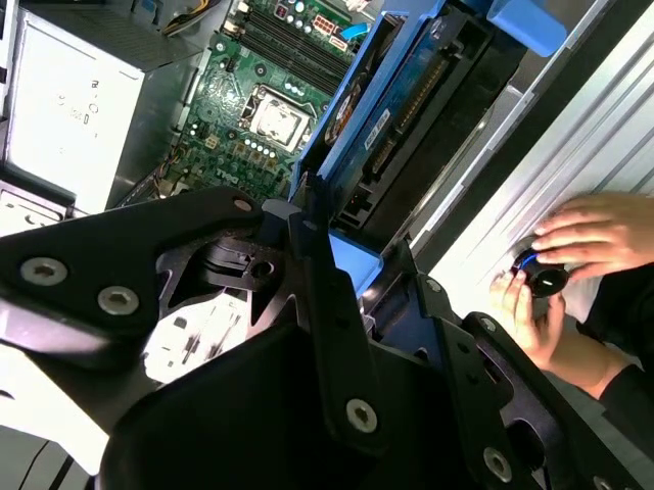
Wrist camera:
camera range to the surface at (145, 273): 73 mm
range to the surface at (304, 293): 89 mm
the surface at (102, 163) z-depth: 307 mm
the surface at (211, 106) distance from viewpoint: 425 mm
the surface at (236, 135) depth estimate: 439 mm
the surface at (285, 139) depth from viewpoint: 437 mm
the surface at (150, 158) depth: 402 mm
